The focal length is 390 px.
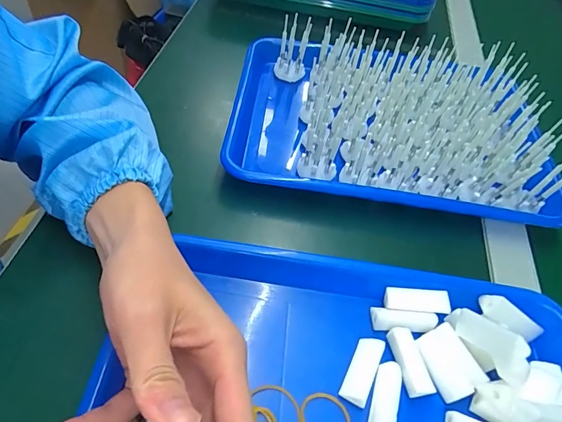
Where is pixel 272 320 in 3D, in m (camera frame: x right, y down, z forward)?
(-0.007, 0.084, 0.298)

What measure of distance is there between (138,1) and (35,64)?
3.987ft

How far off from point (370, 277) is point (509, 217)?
6.42 inches

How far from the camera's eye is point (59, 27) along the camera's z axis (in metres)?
0.34

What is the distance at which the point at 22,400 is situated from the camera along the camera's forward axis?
0.29m

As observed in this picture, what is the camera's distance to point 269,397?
25.9cm

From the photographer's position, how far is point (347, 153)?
1.361 ft

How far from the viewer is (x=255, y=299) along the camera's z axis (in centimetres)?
30.5

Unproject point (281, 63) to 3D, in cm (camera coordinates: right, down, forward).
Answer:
(-0.1, -18.2, 48.3)

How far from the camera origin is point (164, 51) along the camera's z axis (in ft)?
1.93

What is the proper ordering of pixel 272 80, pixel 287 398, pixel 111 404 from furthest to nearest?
pixel 272 80, pixel 287 398, pixel 111 404

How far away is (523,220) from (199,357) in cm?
32.7

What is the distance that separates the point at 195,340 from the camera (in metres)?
0.19

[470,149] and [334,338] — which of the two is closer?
[334,338]

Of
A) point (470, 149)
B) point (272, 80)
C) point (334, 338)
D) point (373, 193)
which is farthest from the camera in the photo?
point (272, 80)

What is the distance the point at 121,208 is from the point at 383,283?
20.4cm

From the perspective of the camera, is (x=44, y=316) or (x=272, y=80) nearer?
(x=44, y=316)

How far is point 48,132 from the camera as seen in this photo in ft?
0.91

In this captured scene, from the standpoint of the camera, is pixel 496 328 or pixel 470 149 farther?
pixel 470 149

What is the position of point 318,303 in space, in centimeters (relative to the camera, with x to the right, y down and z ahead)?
(2.9, 7.4, 31.2)

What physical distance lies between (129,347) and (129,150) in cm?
16.1

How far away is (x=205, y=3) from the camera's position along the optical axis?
600 mm

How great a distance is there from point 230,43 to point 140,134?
0.31 meters
